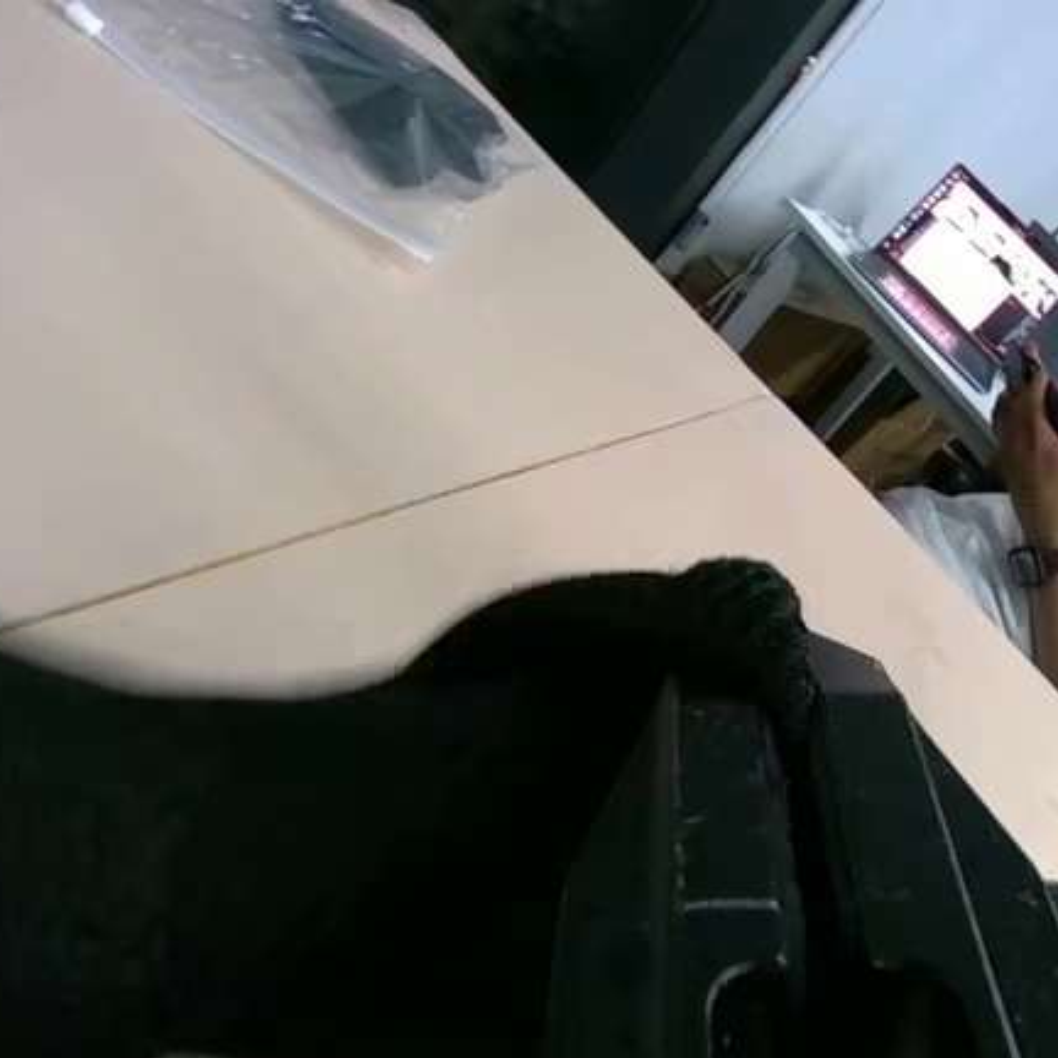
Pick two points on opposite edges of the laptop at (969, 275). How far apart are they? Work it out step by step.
Physical span ~ 27.3 cm
Edge pixels: (908, 215), (1029, 334)
Apparent span = sqrt((1029 - 908)**2 + (334 - 215)**2) = 170 px
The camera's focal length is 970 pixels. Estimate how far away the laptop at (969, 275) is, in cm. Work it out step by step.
Distance = focal length * physical span / apparent span = 970 * 27.3 / 170 = 155.8 cm
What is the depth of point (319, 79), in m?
0.523
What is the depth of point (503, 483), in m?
0.384
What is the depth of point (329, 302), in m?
0.391
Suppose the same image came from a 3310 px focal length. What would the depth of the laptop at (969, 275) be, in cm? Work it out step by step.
Distance = focal length * physical span / apparent span = 3310 * 27.3 / 170 = 531.5 cm
